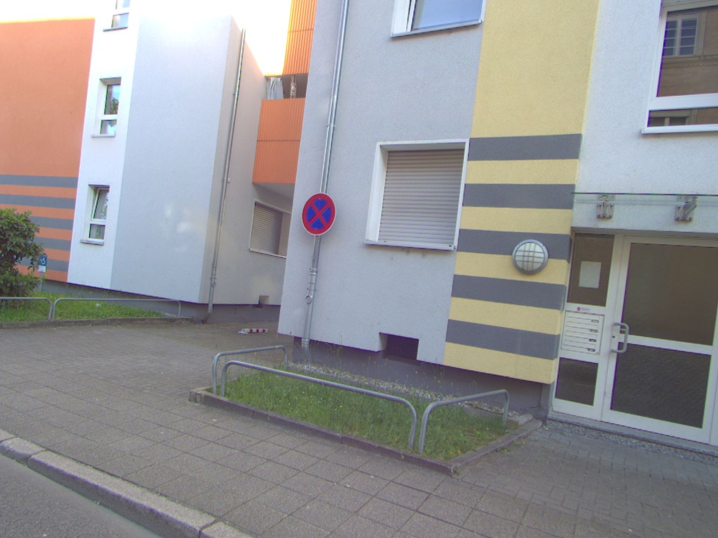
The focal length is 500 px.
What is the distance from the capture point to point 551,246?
19.5 feet

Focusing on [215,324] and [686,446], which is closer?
[686,446]

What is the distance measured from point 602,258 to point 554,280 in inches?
26.8

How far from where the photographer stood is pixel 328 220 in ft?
23.1

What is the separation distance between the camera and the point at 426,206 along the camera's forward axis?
6948 millimetres

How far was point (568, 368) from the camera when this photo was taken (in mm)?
6194

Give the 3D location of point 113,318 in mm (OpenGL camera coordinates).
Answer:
(-5112, -984, -9981)

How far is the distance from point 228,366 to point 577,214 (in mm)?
4984

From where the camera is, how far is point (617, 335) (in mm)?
5957

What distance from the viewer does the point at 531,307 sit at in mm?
5943

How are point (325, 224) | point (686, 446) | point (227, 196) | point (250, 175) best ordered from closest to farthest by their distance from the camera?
point (686, 446), point (325, 224), point (227, 196), point (250, 175)

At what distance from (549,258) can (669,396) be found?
1.92 metres

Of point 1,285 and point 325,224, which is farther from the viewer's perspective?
point 1,285

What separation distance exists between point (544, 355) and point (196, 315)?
8.51m

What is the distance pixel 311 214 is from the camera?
7203 mm

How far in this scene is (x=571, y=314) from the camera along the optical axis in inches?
244

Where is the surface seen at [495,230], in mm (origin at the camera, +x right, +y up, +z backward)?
(1651, 447, -6268)

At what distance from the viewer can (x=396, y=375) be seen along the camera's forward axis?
6.77 meters

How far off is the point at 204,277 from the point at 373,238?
6.04 meters

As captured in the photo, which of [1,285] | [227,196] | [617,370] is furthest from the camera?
[227,196]

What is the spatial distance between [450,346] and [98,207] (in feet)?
37.2

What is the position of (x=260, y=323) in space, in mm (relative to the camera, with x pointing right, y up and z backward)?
(-2843, -1513, -14130)

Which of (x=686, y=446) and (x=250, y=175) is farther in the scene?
(x=250, y=175)
